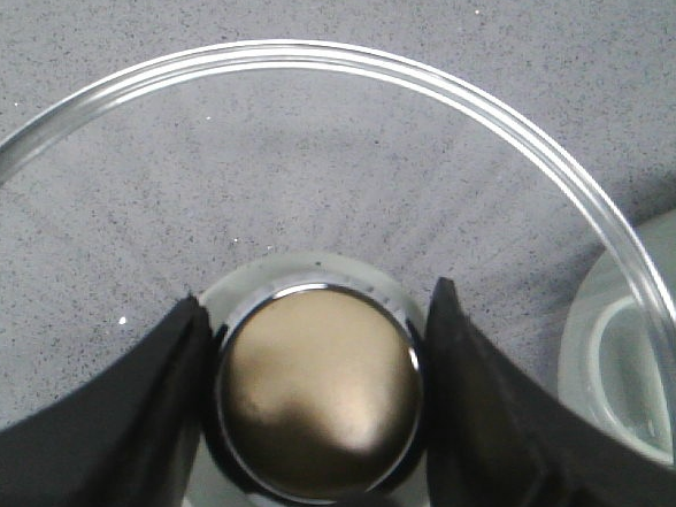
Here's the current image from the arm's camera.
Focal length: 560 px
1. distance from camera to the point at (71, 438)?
about 2.7 inches
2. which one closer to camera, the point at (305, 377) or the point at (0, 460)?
the point at (0, 460)
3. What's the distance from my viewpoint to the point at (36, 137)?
about 6.1 inches
